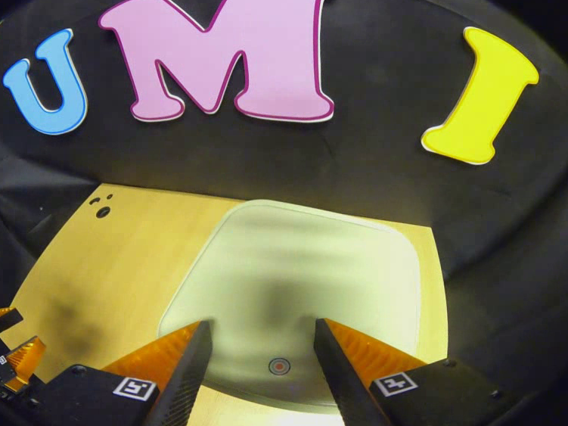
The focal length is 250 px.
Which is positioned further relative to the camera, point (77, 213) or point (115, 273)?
point (77, 213)

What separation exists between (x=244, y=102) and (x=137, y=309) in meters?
0.486

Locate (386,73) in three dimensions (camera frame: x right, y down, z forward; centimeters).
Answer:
(14.0, -20.6, 24.6)

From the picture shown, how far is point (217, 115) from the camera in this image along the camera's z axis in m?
0.353

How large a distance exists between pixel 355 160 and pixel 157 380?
1.394ft

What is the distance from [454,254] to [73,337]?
1.017m

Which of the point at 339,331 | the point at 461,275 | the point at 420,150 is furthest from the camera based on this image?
the point at 461,275

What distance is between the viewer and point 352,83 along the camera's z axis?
27.2 cm

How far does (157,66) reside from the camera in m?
0.265

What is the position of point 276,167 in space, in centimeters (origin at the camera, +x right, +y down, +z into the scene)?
(-1.3, -9.9, 46.4)

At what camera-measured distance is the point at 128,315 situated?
384 mm

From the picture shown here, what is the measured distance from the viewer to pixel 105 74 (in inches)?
10.39

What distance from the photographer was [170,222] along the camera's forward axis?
588mm

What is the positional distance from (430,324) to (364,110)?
47.1cm

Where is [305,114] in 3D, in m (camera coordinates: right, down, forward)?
(0.035, -0.162, 0.329)

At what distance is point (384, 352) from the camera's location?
3.77 inches

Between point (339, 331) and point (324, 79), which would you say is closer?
point (339, 331)

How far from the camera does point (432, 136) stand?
0.310 meters

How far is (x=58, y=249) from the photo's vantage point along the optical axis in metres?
0.483

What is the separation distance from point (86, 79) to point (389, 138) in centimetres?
54.6

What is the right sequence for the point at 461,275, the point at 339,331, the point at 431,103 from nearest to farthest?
the point at 339,331
the point at 431,103
the point at 461,275

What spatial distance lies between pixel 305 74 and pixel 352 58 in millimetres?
69
